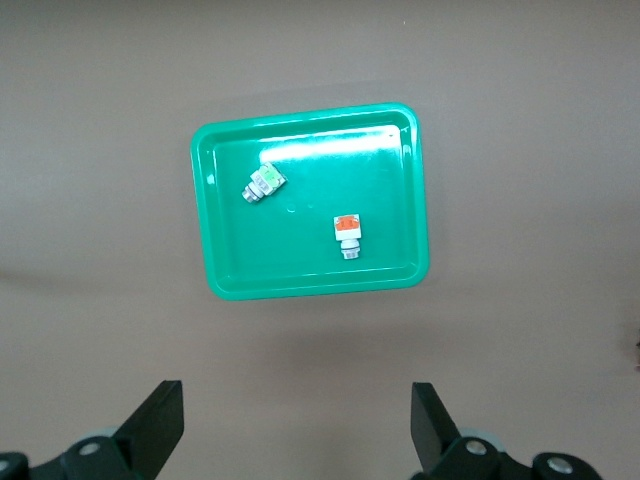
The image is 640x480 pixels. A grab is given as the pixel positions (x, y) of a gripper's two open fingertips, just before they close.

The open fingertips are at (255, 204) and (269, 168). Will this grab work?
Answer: No

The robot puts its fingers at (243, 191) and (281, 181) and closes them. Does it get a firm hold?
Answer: No

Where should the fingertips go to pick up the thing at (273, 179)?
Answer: [[251, 170], [276, 199]]

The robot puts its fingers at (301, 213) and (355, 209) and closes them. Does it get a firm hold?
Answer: No

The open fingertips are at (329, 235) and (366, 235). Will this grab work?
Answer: Yes

